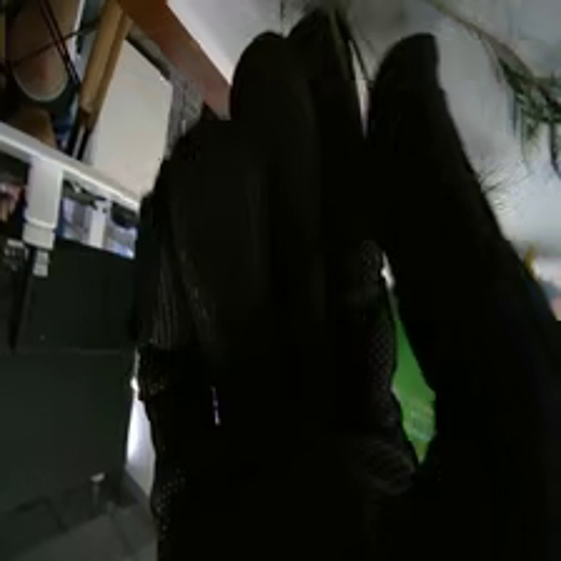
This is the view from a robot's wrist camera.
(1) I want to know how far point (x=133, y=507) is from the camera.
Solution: Around 3095mm.
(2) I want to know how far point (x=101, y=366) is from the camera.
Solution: Around 816mm.
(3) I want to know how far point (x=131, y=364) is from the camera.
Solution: Around 886mm.
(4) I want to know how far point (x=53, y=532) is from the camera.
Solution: Around 2617mm.
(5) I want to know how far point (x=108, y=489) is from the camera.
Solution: Around 3166mm.
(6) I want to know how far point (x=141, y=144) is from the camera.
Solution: Around 2013mm.
